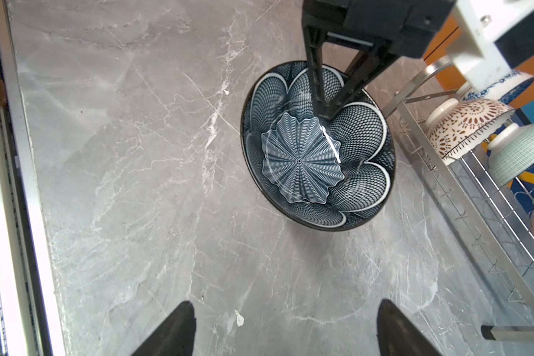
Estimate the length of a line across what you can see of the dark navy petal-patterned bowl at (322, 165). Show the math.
Real span ≈ 11.2 cm
Edges: (242, 112), (391, 186)
Apparent span = √((391 - 242)² + (186 - 112)²) = 166 px
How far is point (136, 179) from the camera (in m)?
0.240
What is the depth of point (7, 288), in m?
0.181
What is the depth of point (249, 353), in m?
0.218
